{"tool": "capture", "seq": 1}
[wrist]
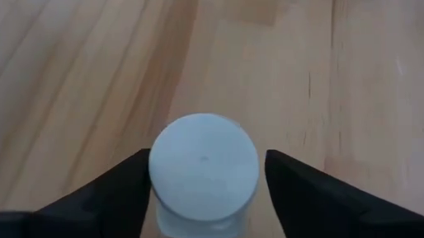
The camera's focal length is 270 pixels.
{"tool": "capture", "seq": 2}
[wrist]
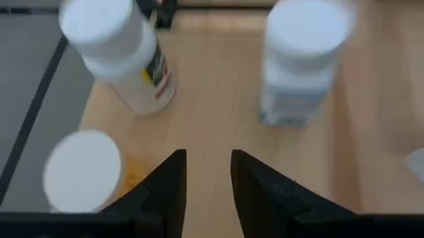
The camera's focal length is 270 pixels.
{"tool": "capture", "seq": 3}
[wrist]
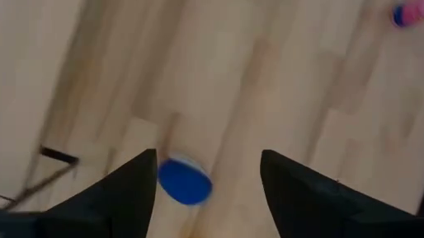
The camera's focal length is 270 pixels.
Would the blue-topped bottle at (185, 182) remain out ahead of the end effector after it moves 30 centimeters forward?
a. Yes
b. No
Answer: b.
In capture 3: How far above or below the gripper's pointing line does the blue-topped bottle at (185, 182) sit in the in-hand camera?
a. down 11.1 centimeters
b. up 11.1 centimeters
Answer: a.
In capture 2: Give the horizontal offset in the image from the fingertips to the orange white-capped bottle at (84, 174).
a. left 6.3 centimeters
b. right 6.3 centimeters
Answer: a.
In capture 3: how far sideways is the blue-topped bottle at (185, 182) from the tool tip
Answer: Left 1.5 centimeters.
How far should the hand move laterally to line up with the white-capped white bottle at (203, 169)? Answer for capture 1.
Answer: Left 0.5 centimeters.
